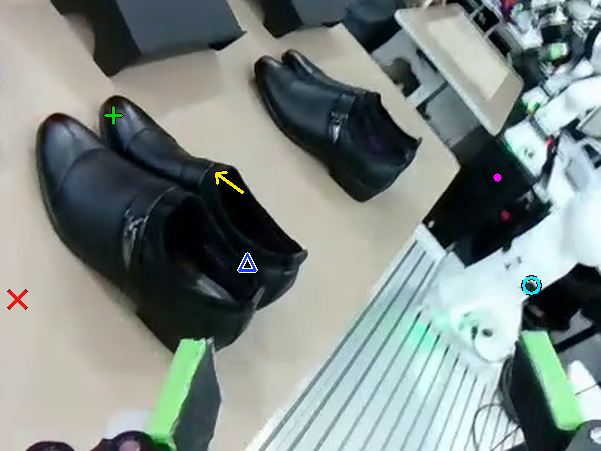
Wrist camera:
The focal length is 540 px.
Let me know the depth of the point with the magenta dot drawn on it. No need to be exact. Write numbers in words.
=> Eighty inches
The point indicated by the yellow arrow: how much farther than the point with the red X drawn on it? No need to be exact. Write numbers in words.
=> Four inches
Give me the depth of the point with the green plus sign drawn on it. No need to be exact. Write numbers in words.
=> Twenty-one inches
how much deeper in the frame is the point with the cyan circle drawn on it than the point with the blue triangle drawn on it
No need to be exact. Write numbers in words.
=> Eighteen inches
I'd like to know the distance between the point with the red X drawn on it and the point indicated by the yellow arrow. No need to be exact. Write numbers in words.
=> Eight inches
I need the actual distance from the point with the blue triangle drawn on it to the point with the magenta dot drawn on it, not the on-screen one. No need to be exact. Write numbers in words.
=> Seventy inches
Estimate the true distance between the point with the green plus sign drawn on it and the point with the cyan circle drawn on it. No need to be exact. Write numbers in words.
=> Thirty-one inches
